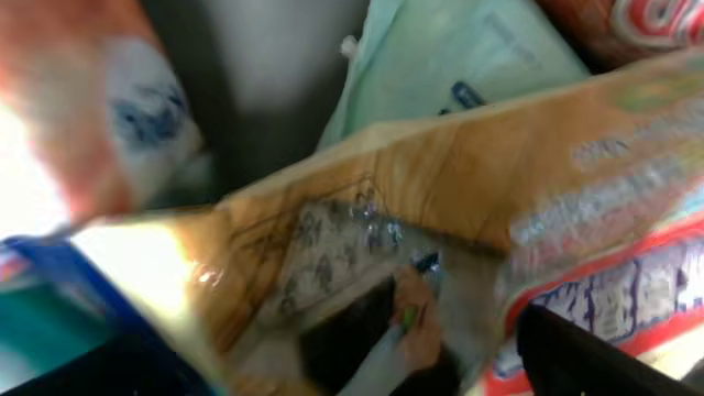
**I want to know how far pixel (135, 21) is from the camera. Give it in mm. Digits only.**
83

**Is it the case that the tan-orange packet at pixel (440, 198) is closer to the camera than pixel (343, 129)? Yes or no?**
Yes.

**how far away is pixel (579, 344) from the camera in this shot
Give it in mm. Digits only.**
71

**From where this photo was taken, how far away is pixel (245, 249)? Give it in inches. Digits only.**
2.7

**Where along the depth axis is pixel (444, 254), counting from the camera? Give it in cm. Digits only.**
7.8

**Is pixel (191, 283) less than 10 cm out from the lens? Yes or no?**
Yes.

